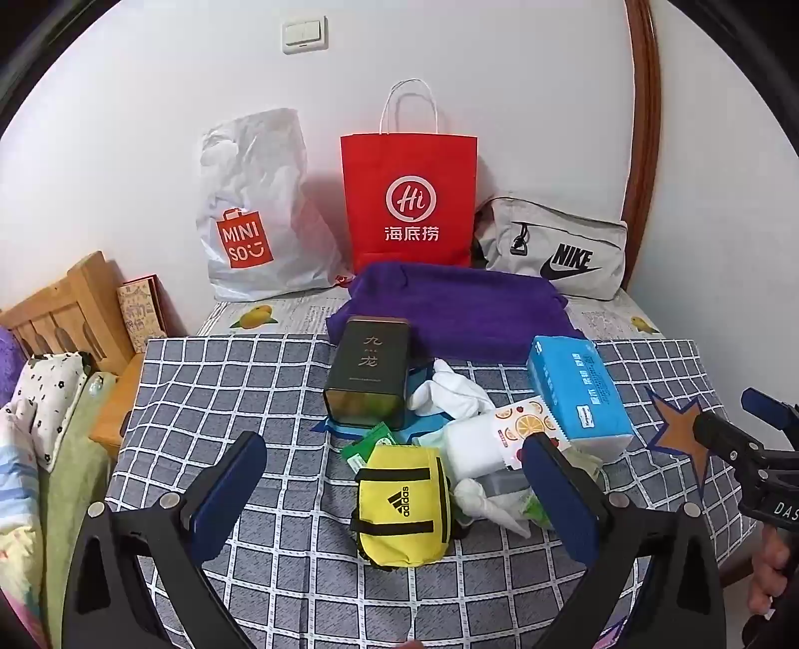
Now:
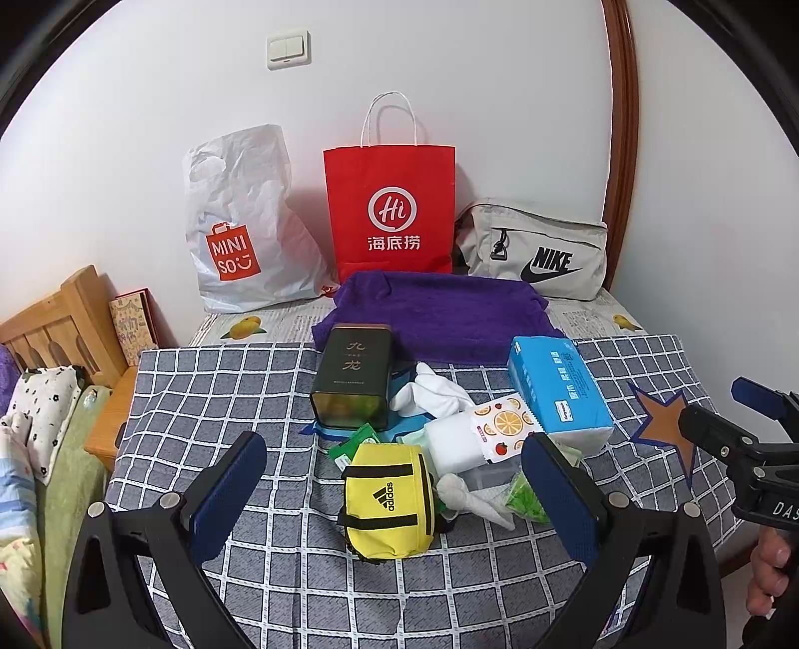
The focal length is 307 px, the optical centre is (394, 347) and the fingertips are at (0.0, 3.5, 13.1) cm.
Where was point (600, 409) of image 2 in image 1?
[621, 416]
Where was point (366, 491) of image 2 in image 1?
[381, 495]
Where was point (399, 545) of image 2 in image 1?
[413, 553]
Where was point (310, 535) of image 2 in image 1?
[321, 539]
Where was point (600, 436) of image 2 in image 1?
[619, 444]
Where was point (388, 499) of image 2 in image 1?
[403, 504]
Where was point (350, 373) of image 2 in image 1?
[366, 370]
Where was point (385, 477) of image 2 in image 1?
[401, 480]
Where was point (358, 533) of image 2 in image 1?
[371, 539]
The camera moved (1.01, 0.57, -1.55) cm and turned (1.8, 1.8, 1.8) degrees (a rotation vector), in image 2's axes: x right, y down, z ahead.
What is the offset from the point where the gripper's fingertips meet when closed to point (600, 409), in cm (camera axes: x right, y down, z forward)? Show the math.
In image 1: (621, 416)
Lens distortion: too large to triangulate
Depth by eye ≈ 27.2 cm
Right of the camera ≈ 22.3 cm
Down from the camera ≈ 6.7 cm
Offset = (right, down, depth) - fingertips = (22.3, 6.7, 27.2) - (0.0, 3.5, 13.1) = (22.3, 3.2, 14.1) cm
Between the fingers? no
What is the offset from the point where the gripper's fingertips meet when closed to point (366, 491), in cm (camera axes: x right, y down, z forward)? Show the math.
In image 1: (381, 495)
Lens distortion: small
Corrected for the turn = (381, 495) rotated by (-1.8, -1.8, -1.8) degrees = (376, 508)
Shift in y = 508 - 491 = 17 px
Pixels from centre = 508 - 347 = 161 px
Depth = (focal length · move down - pixels from centre · move ahead) / shift = (307 · 0.57 - 161 · (-1.55)) / 17 = (174.99 - (-249.55)) / 17 = 424.54 / 17 = 25.0 cm
Right of the camera ≈ -2.5 cm
Down from the camera ≈ 12.8 cm
Offset = (right, down, depth) - fingertips = (-2.5, 12.8, 25.0) - (0.0, 3.5, 13.1) = (-2.5, 9.3, 11.9) cm
Between the fingers? no
